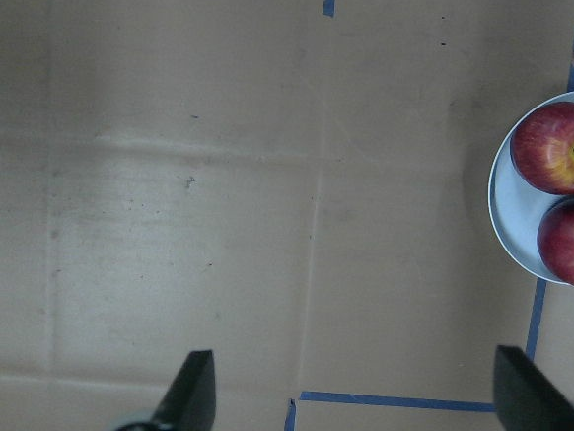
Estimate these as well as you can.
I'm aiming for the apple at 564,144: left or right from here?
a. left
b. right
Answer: b.
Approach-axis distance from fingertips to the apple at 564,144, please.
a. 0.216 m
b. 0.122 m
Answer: a.
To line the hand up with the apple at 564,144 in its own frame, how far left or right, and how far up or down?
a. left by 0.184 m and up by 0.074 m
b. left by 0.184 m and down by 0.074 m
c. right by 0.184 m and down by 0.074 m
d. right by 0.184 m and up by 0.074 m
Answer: d.
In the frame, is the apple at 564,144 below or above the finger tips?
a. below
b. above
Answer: b.
